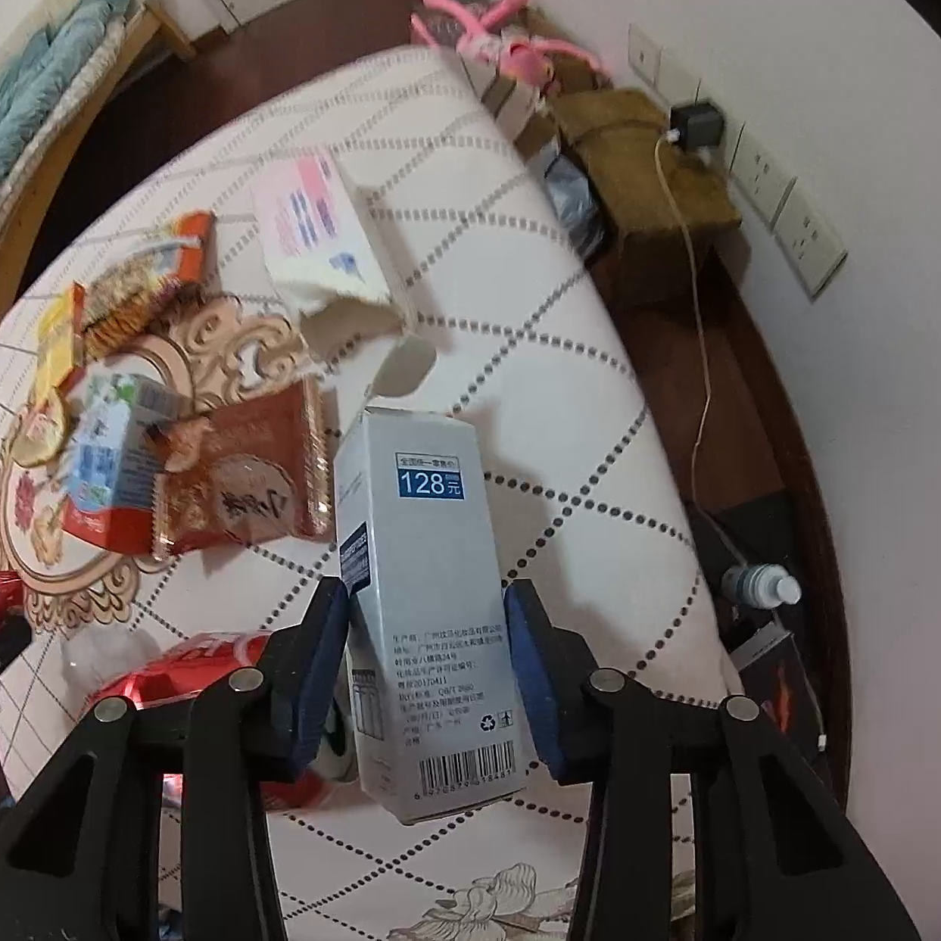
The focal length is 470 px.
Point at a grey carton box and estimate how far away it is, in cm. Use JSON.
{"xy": [438, 720], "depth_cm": 9.4}
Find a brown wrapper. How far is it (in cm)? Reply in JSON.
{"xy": [245, 471], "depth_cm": 17.5}
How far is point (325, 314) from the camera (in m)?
0.178
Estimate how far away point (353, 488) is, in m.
0.120
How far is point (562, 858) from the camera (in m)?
0.131
